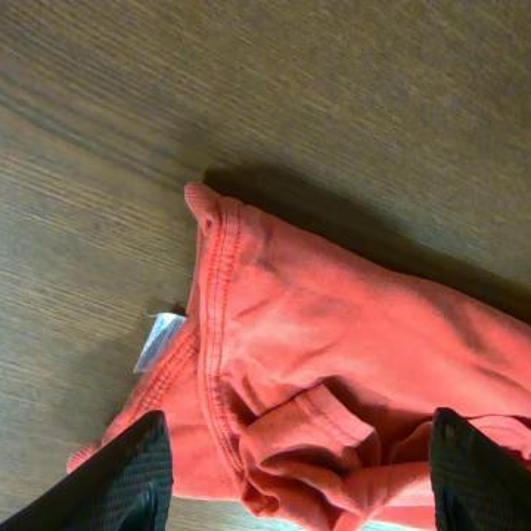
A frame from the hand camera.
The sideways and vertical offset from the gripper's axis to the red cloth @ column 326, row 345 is 10 millimeters to the right and 52 millimeters down.
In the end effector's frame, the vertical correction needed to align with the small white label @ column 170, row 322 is 48 millimeters down.
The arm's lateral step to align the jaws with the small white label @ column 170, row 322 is 61 millimeters to the left.
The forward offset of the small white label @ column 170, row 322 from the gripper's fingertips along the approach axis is 116 millimeters.
